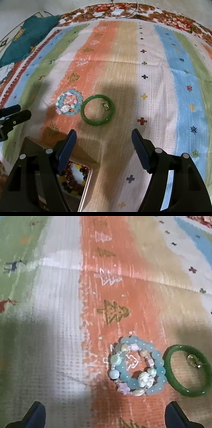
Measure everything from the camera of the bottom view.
When point x=98, y=333 and point x=10, y=378 are compared by distance to the camera, the closer is point x=10, y=378.
In this image, the depth of point x=109, y=319 is roughly 9.5 inches.
The distance between the lens and point x=181, y=313 is 11.3 inches.
